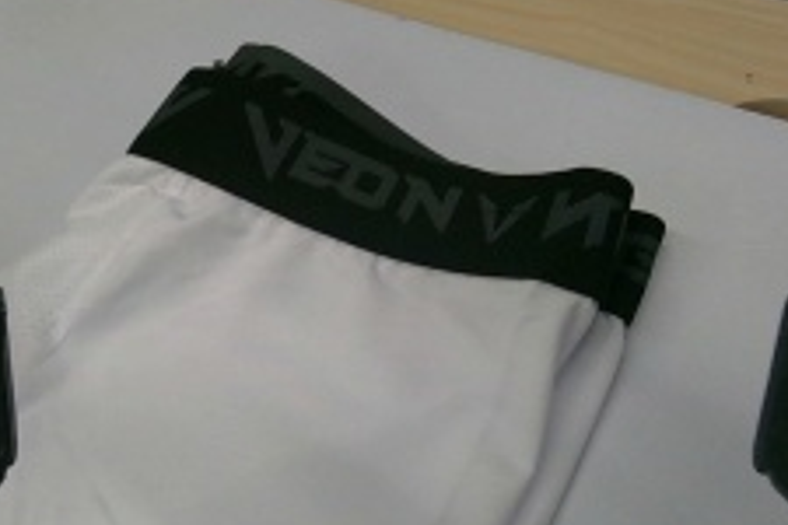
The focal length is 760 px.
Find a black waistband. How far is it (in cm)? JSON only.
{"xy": [260, 124], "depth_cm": 22.7}
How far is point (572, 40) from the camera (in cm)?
32.1
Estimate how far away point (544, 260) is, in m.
0.190
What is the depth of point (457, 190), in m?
0.215
